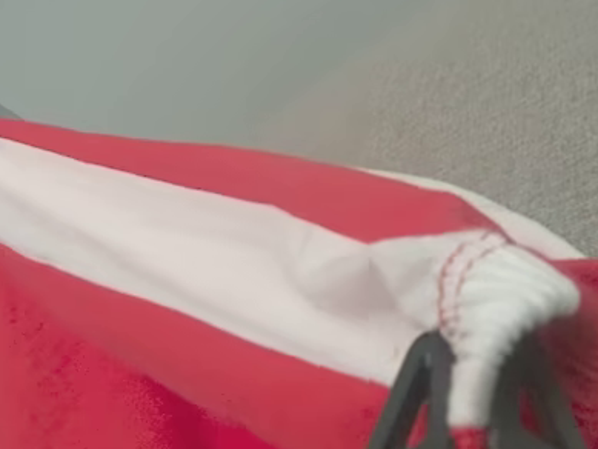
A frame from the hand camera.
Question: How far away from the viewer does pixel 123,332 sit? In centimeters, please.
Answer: 18.1 cm

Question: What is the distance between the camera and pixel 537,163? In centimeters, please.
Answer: 20.1 cm

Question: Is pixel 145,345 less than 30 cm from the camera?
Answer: yes

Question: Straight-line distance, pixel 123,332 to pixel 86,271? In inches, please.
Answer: 1.0 in

